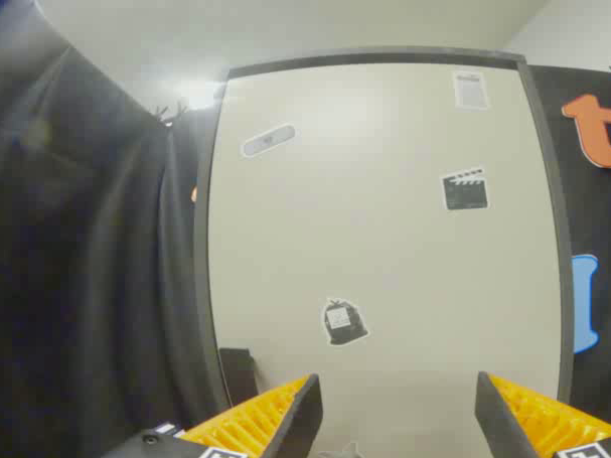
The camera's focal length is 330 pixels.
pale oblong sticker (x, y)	(x=268, y=140)
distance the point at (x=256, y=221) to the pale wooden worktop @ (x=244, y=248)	Not in view.
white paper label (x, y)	(x=470, y=90)
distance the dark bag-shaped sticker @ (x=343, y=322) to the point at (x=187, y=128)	956 mm.
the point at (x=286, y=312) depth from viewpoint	282 mm.
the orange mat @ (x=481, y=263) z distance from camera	Orange mat not visible.
